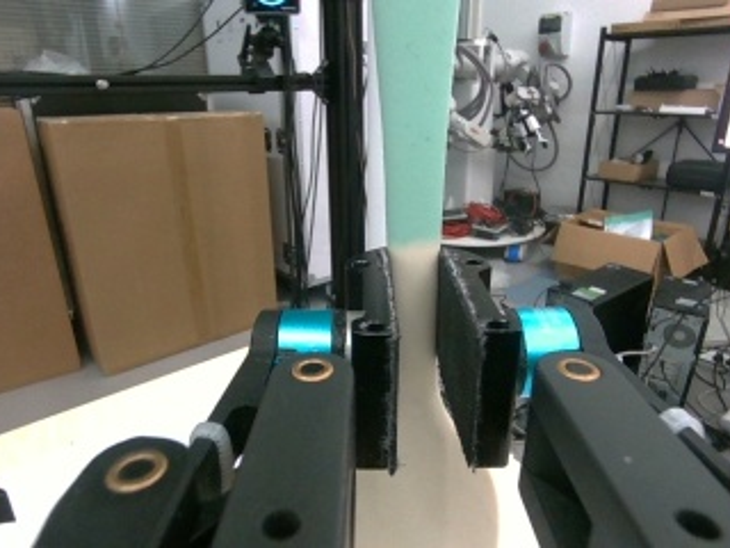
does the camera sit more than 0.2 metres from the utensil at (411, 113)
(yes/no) no
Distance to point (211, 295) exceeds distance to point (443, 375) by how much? Estimated 1.97 metres.
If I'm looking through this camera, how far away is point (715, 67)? The depth is 2.53 metres.
